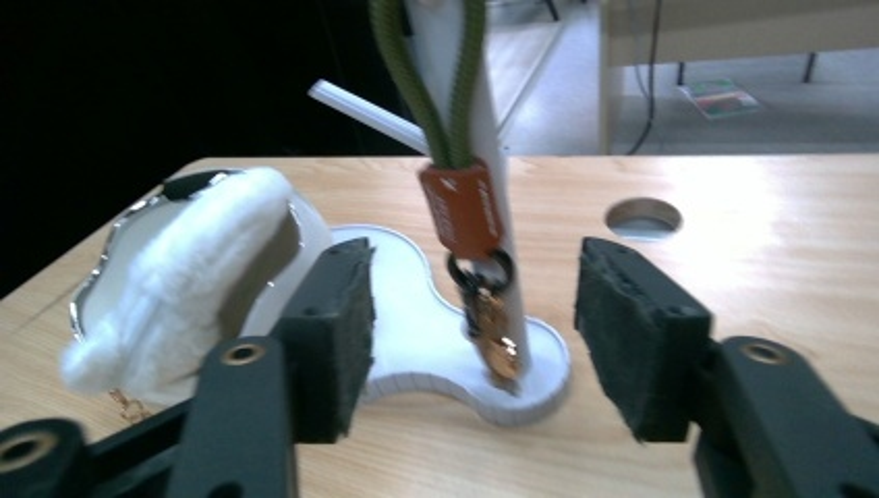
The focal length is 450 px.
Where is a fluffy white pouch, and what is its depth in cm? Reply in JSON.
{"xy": [137, 353], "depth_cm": 17.1}
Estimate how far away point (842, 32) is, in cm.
103.3
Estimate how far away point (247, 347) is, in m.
0.070
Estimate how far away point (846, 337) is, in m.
0.216
